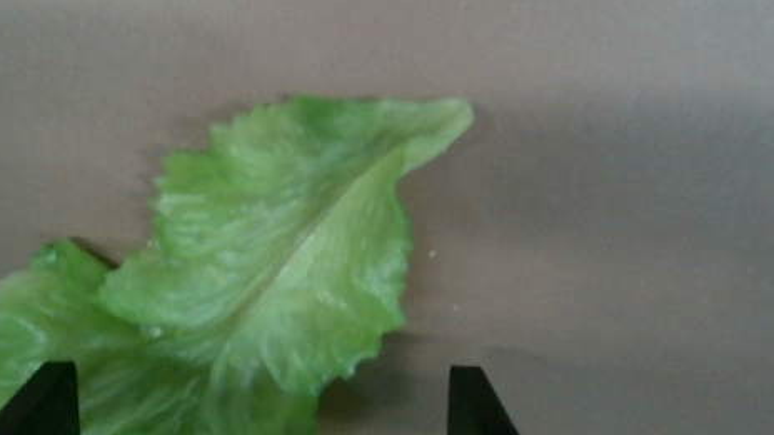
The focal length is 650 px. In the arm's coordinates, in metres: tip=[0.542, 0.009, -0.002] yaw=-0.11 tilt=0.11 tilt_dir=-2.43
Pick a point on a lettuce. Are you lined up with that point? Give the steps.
Lettuce: at (264, 289)
Spot straight below the gripper: (268, 380)
Gap right in the picture ≈ 0.001 m
Gap up in the picture ≈ 0.028 m
Picture right, in the arm's axes = (cos(yaw), sin(yaw)) = (cos(-0.11), sin(-0.11)) = (0.994, -0.110)
Picture up, in the arm's axes = (-sin(yaw), cos(yaw)) = (0.110, 0.994)
Move = gap right × picture right + gap up × picture up = 0.001 × (0.994, -0.110) + 0.028 × (0.110, 0.994) = (0.004, 0.028) m
New position = tip + move = (0.542, 0.009) + (0.004, 0.028) = (0.546, 0.037) m
Length of the move = √(0.004² + 0.028²) = 0.028 m
Lined up (within 0.02 m)? 0.028 ≥ 0.02, so no
